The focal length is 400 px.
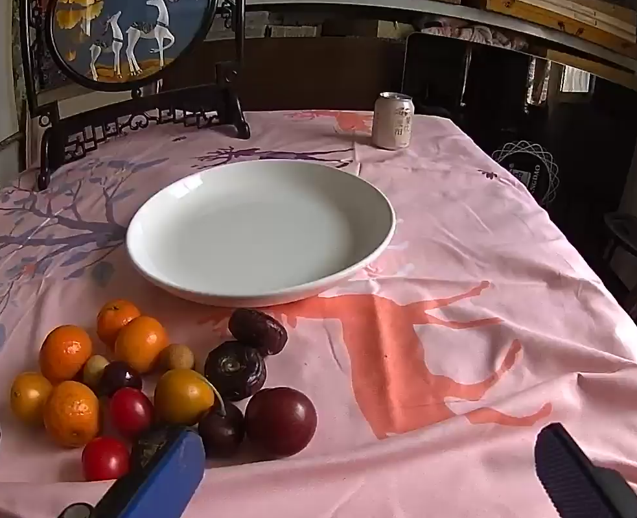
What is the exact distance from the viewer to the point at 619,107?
110.8 cm

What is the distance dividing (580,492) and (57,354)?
0.285m

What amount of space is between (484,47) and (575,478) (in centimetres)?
137.9

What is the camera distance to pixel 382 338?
0.281 meters

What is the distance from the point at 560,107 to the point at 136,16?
4.309 feet

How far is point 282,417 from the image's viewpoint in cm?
19.4

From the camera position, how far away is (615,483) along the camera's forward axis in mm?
59

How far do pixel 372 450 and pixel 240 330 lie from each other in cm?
11.4

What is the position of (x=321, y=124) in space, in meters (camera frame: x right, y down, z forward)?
(0.001, -0.263, 0.748)

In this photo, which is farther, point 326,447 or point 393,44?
point 393,44

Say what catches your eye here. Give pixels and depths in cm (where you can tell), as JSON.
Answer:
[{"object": "drink can", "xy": [393, 120], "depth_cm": 60.6}, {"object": "empty white plate", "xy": [260, 229], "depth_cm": 39.5}, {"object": "dark wooden stand", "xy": [134, 6]}]

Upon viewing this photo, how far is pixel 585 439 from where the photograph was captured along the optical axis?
0.191 meters

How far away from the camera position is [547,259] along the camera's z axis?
0.357 m

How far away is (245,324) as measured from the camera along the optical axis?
25.3 centimetres

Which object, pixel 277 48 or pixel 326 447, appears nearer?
pixel 326 447

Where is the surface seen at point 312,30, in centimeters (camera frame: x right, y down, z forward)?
(-4.5, -81.3, 125.3)

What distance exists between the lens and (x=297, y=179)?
46.5cm

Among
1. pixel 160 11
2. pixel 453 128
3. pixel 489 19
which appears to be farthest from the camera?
pixel 489 19
